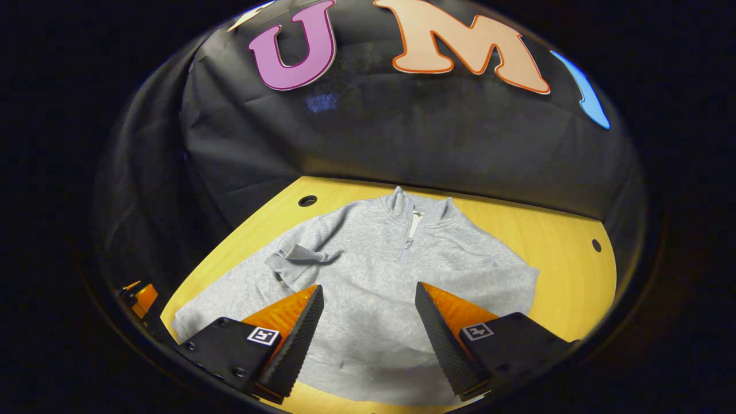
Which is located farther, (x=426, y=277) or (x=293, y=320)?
(x=426, y=277)

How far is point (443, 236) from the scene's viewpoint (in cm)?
33.0

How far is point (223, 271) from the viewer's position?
0.292 metres

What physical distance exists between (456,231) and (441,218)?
0.047 meters

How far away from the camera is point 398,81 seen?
11.68 inches

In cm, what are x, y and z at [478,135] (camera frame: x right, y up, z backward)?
(24.3, 19.1, -32.5)

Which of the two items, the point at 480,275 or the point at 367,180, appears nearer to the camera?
the point at 480,275

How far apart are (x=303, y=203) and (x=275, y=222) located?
0.343ft

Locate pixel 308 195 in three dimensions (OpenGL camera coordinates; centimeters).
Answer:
(-18.1, 5.3, -52.9)

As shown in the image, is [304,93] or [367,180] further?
[367,180]

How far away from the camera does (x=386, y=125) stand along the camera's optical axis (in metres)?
0.389

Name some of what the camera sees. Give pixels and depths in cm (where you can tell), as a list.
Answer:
- grey sweatshirt (379, 276): 27.8 cm
- wooden table (569, 270)

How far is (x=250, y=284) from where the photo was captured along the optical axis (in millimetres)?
260

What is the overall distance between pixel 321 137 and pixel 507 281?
0.547 meters

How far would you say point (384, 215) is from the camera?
0.396 metres

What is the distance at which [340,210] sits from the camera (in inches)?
16.02

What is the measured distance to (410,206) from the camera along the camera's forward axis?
412 millimetres

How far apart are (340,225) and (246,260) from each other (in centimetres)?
23.0
